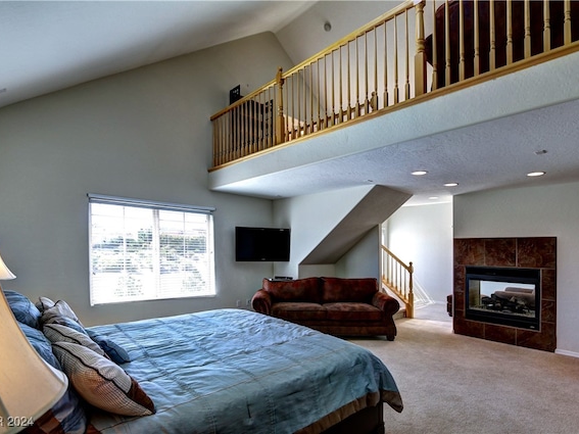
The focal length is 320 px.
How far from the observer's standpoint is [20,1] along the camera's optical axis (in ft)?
5.73

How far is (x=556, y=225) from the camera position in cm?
411

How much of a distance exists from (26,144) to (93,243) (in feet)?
4.28

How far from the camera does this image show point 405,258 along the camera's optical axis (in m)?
7.88

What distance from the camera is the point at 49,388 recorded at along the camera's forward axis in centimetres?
65

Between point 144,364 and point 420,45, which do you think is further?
point 420,45

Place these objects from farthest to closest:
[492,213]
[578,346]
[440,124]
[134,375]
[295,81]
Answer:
[295,81] → [492,213] → [578,346] → [440,124] → [134,375]

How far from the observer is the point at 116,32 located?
281cm

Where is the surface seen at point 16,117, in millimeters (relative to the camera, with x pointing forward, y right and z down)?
(3607, -2958, -1078)

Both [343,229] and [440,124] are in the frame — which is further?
[343,229]

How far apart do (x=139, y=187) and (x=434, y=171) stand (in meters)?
3.82

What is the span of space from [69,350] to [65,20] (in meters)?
2.09

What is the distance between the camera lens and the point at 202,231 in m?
5.14

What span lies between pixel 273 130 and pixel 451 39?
2.45 meters

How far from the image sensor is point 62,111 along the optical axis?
12.8 feet

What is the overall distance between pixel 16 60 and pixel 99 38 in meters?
0.63

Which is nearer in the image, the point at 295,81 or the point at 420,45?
the point at 420,45

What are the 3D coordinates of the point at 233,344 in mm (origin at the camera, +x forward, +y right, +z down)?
(2288, -395, 908)

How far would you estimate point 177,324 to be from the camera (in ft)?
9.39

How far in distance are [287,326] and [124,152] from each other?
327cm

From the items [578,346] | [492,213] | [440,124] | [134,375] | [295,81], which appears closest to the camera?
[134,375]

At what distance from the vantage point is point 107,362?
1.48 meters

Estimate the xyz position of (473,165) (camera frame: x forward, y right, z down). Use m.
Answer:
(3.27, 1.94, -0.54)
